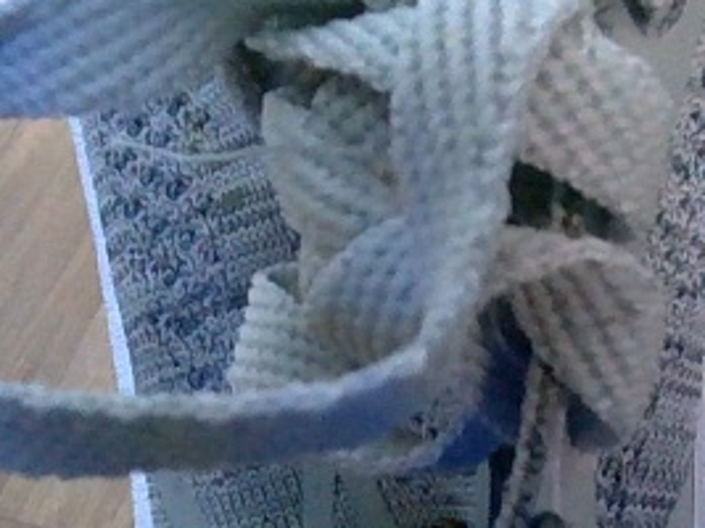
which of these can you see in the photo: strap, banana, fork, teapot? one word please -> strap
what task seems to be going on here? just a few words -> unclear, maybe handling a strap
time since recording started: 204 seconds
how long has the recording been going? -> it's been going for 204 seconds.
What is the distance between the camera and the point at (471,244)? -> roughly 6.3 centimeters
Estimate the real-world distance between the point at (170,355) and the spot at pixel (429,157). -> roughly 5.6 centimeters
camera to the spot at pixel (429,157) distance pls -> roughly 6.4 centimeters
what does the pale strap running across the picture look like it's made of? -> it looks like thick woven fabric webbing.
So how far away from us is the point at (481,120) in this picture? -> roughly 6.2 centimeters
